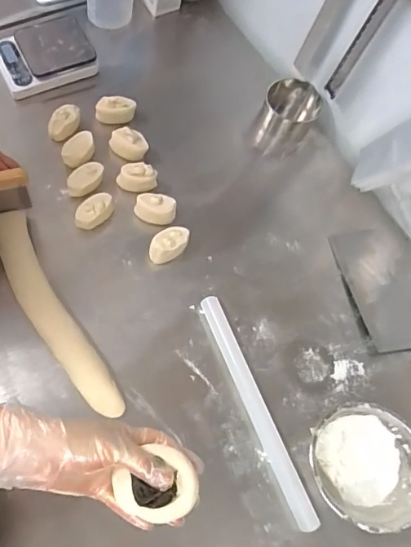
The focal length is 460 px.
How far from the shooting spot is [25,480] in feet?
1.141

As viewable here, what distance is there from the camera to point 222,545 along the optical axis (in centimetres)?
59.0

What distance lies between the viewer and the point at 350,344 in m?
0.735

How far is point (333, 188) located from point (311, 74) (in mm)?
202

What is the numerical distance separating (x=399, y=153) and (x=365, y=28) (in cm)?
18.8

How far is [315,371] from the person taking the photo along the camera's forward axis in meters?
0.705

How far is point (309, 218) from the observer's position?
104.9 cm

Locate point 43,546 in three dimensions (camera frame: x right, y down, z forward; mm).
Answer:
(-220, 364, 555)

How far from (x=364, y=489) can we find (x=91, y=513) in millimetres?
361

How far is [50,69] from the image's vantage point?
2.578ft

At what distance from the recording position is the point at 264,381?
0.686m

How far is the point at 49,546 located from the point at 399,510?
447 mm

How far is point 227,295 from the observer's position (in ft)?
2.362

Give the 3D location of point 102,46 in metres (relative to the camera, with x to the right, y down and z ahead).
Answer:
(-0.226, -0.461, 0.924)

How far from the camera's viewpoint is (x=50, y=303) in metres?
0.672

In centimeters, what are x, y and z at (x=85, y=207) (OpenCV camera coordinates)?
(-19.8, -10.2, 69.0)
